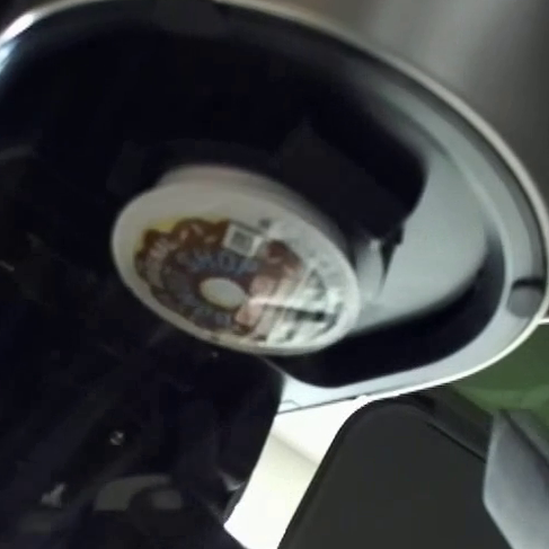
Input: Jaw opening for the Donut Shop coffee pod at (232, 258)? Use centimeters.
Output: 5
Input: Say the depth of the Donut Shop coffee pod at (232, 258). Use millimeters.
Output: 156
